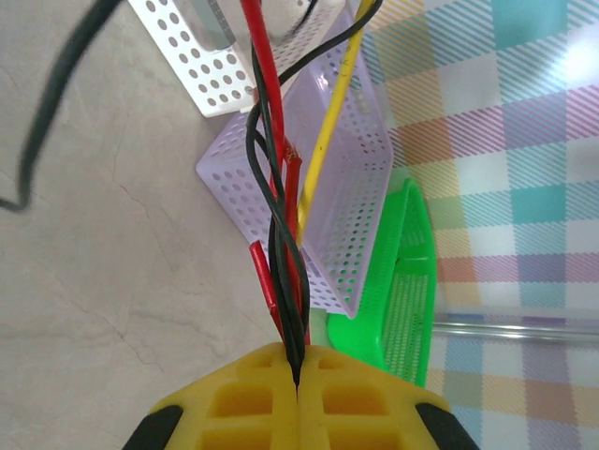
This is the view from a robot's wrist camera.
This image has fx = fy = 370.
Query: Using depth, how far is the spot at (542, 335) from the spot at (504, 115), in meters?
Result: Looks like 0.582 m.
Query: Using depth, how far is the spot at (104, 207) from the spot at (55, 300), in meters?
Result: Looks like 0.072 m.
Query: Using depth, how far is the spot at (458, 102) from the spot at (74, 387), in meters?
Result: Looks like 0.654 m.
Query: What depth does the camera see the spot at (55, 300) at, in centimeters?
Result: Looks like 23.9 cm.
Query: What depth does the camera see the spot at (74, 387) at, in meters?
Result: Roughly 0.245 m from the viewpoint.
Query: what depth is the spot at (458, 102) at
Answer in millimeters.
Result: Estimated at 623 mm.
